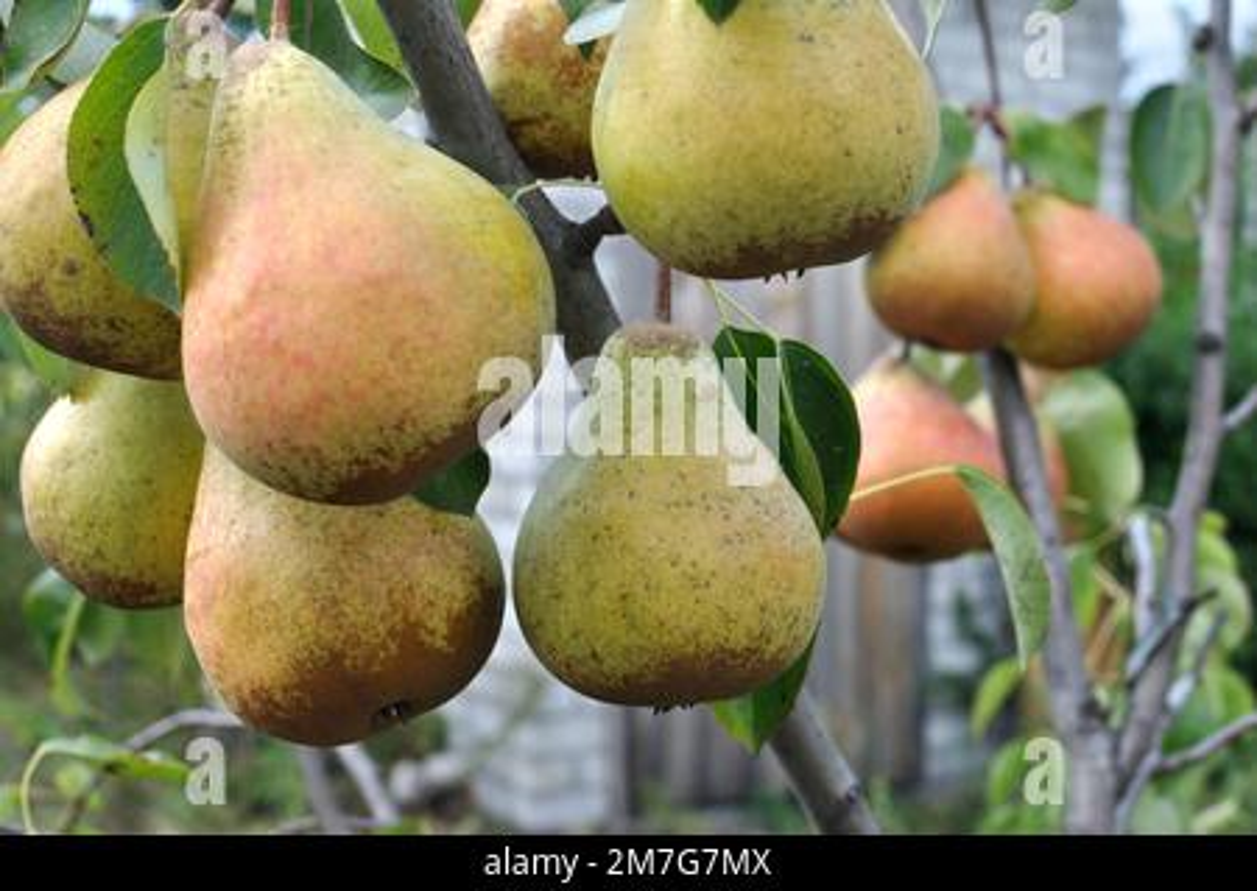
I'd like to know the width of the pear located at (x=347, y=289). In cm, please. 7.8
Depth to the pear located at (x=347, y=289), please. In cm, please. 59.2
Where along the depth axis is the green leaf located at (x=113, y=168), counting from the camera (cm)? 63.0
